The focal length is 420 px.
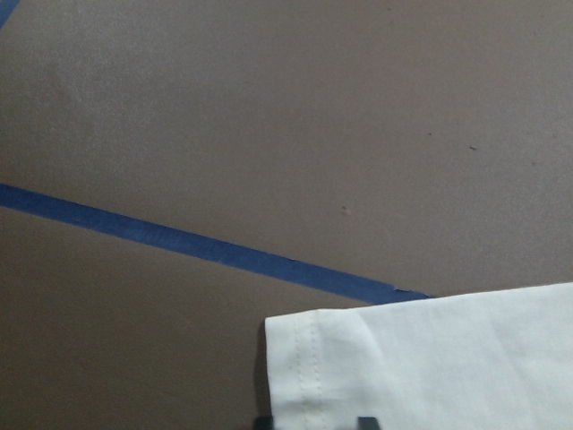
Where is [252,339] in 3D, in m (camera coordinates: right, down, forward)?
(-0.014, 0.049, 0.167)

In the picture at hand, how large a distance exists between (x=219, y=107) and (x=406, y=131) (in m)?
0.092

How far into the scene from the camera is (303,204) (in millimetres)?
188

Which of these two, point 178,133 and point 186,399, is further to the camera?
point 178,133

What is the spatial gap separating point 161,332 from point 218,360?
0.026 m

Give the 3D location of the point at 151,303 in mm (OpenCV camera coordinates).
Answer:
(-56, 35, 171)

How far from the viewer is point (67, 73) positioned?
0.213 metres

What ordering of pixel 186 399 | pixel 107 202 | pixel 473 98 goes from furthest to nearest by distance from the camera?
pixel 473 98 → pixel 107 202 → pixel 186 399

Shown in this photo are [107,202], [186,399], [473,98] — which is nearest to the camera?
[186,399]

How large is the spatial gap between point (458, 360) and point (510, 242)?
5.8 centimetres

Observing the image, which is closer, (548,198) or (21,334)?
(21,334)

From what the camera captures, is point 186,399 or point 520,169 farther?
point 520,169

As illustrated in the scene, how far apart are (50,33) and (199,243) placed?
0.482 feet

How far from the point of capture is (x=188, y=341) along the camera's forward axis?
0.166m

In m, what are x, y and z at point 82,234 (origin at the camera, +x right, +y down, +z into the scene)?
(-0.089, 0.007, 0.182)

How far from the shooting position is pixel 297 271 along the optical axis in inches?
6.96

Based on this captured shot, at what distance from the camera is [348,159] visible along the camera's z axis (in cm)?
19.6

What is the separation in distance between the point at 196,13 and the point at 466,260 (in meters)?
0.188

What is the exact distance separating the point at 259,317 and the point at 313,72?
12.6cm

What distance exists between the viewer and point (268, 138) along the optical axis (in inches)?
7.87

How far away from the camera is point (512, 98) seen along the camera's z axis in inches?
8.26

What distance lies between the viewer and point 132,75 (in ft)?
0.698

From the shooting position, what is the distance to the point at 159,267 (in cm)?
17.7
